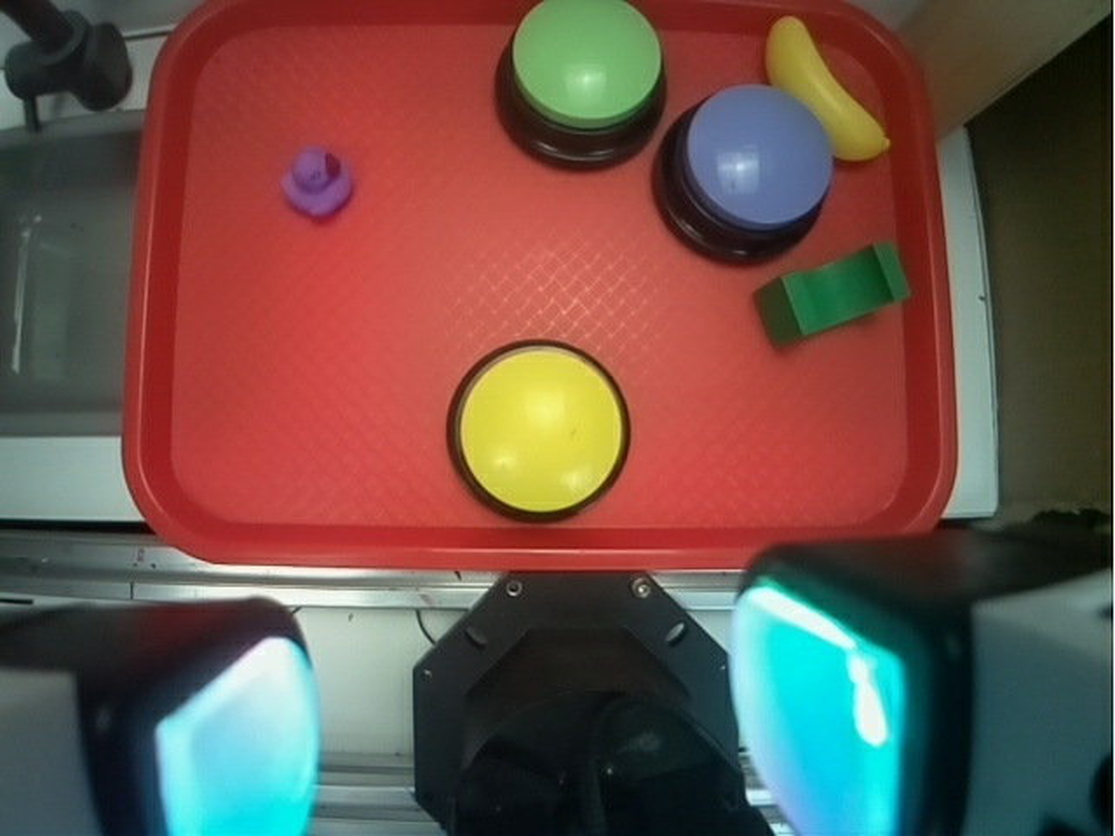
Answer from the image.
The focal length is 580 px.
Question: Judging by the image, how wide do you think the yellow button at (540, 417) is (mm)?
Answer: 79

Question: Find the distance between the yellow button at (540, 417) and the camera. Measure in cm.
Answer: 25

